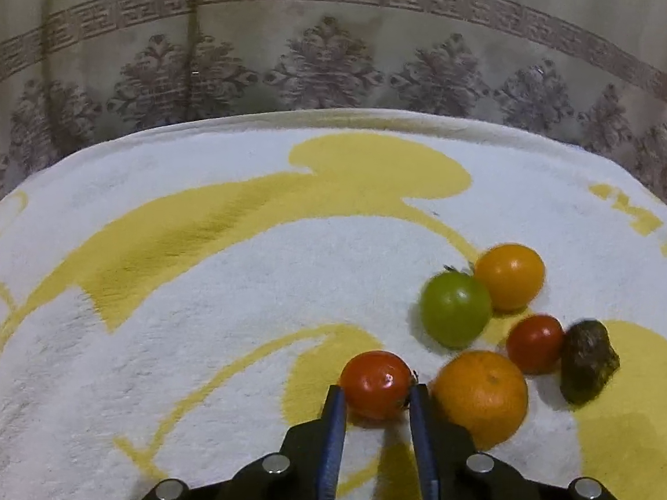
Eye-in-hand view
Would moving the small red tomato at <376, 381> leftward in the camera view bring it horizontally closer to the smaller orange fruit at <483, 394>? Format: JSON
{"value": "no"}
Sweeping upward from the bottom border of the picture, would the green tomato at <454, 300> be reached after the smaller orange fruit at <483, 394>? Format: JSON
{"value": "yes"}
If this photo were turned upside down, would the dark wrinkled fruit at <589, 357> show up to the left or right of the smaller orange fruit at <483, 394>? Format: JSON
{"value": "left"}
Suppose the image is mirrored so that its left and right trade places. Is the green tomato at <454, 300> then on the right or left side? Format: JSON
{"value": "left"}
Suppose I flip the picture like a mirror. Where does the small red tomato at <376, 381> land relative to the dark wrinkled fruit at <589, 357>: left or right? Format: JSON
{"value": "right"}
